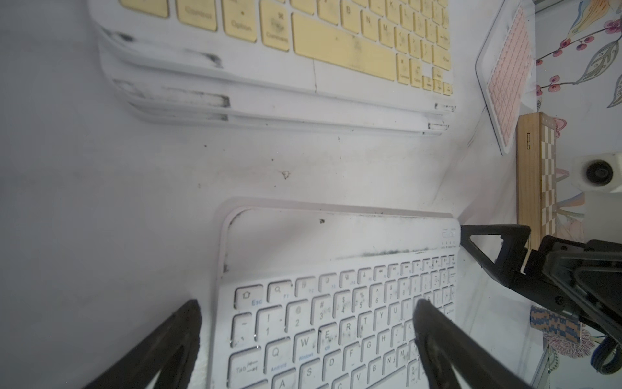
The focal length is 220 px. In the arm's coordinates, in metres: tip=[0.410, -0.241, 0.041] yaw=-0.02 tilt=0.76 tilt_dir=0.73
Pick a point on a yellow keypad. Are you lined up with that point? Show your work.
Yellow keypad: pixel (247, 29)
Going straight down, the gripper lands at: (282, 292)
Error right in the image ≈ -0.024 m
Error up in the image ≈ 0.115 m
Image right, in the arm's axes = (cos(yaw), sin(yaw)) = (cos(-0.02), sin(-0.02)) = (1.000, -0.020)
Image up, in the arm's axes = (-sin(yaw), cos(yaw)) = (0.020, 1.000)
Move = error right × image right + error up × image up = -0.024 × (1.000, -0.020) + 0.115 × (0.020, 1.000) = (-0.022, 0.115) m
New position = tip + move = (0.410, -0.241) + (-0.022, 0.115) = (0.388, -0.126) m
Distance to move = √((-0.022)² + 0.115²) = 0.117 m
Lined up (within 0.02 m)? 0.117 ≥ 0.02, so no
